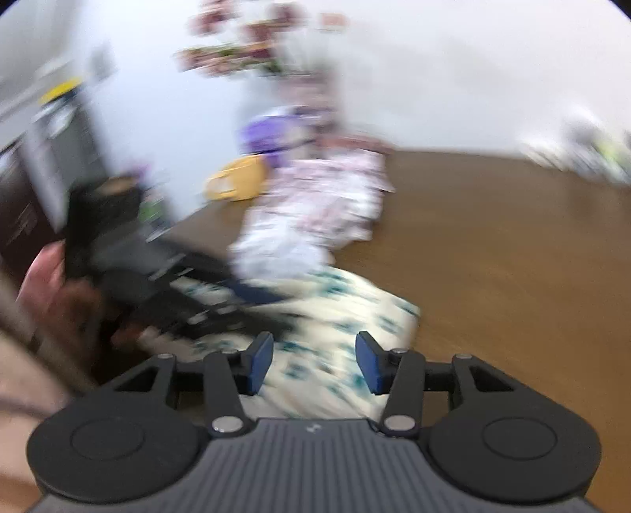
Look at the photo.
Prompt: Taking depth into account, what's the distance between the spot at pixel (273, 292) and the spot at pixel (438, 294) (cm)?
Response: Around 15.8 cm

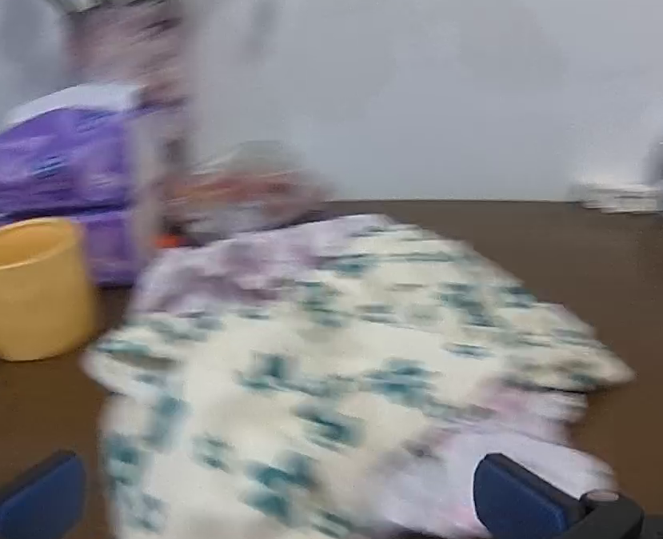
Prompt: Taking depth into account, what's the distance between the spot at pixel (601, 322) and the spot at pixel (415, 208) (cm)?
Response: Around 28.5 cm

